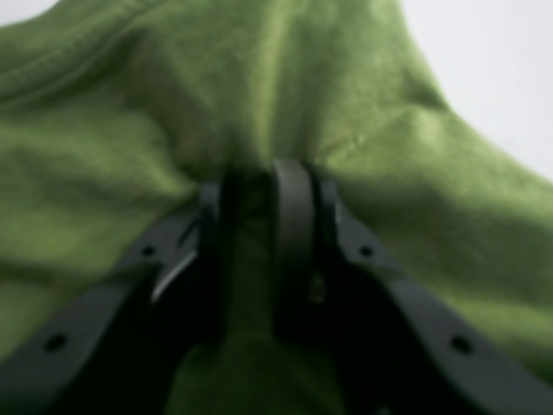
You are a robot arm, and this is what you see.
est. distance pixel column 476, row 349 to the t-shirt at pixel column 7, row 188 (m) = 0.13
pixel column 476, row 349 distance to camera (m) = 0.06
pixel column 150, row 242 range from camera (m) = 0.09
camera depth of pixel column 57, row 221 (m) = 0.11
